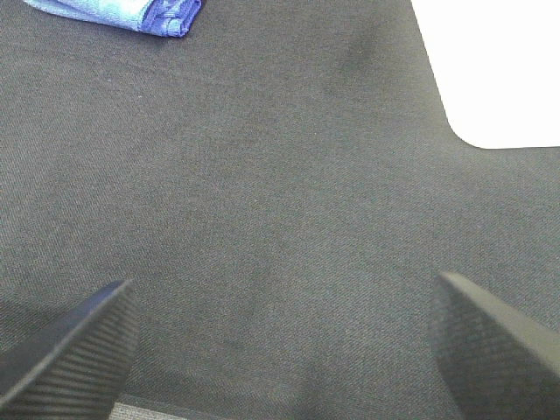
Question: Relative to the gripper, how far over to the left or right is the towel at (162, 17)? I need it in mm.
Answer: Around 108mm left.

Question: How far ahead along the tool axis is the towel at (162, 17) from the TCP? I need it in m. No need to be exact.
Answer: Still 0.37m.

